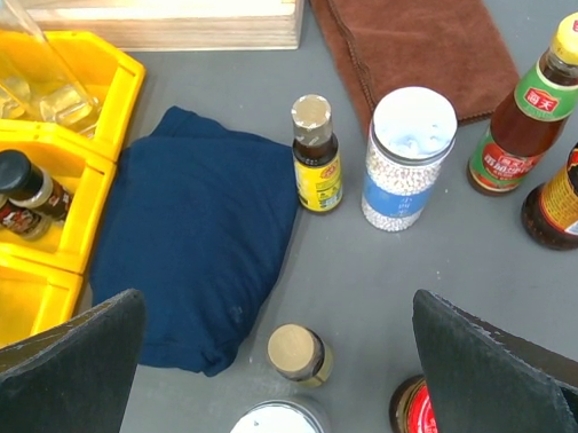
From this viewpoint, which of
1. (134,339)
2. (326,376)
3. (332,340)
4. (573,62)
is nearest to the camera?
(134,339)

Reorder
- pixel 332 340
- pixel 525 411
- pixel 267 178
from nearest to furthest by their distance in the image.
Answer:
1. pixel 525 411
2. pixel 332 340
3. pixel 267 178

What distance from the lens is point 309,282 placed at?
1.402ft

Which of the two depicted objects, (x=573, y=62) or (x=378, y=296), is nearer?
(x=573, y=62)

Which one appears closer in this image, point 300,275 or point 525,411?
point 525,411

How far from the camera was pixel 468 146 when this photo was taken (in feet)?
1.508

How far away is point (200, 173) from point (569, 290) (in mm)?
360

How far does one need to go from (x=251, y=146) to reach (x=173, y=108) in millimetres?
98

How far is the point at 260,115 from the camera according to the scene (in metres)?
0.501

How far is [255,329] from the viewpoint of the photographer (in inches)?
16.41

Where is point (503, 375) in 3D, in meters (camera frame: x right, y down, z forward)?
(0.042, 0.031, 0.087)

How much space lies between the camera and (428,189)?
0.357 meters

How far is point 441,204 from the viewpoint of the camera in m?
0.440

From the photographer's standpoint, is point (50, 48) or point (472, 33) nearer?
point (50, 48)

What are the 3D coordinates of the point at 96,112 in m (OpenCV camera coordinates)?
(-0.208, -0.112, 0.488)

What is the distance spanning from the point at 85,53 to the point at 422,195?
0.384m

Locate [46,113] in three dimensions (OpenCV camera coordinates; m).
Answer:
(-0.248, -0.105, 0.461)

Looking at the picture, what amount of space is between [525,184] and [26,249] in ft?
1.544

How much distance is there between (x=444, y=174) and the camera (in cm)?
45.1

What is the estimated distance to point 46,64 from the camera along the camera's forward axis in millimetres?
419

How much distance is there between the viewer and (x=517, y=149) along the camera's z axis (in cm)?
35.8

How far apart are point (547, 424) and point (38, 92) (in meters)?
0.497

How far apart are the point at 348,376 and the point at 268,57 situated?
1.184ft
